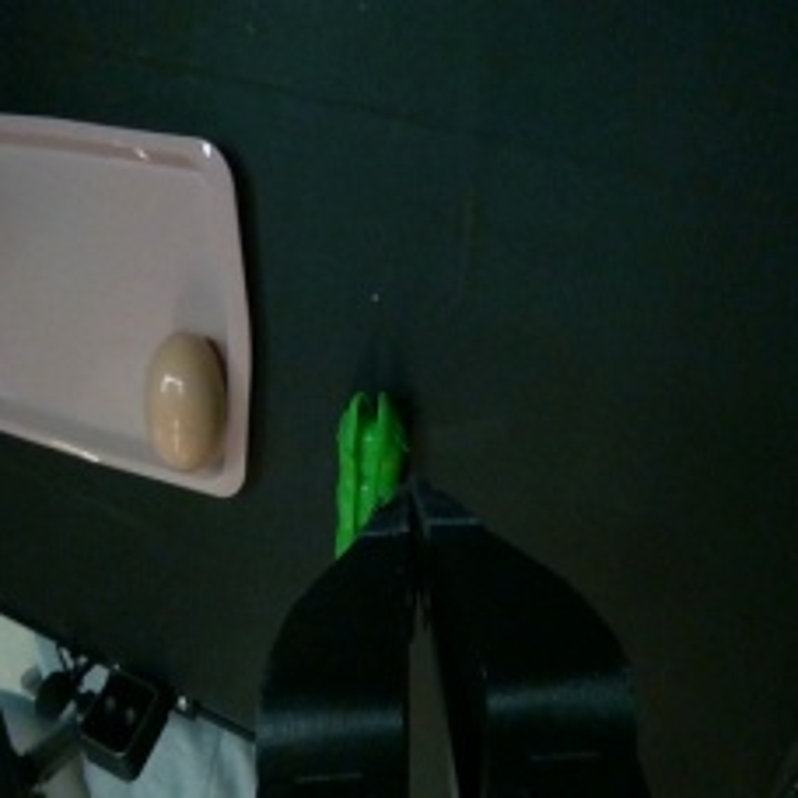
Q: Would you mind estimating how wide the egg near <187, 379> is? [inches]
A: About 1.6 in.
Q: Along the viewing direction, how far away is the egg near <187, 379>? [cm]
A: About 29.9 cm.
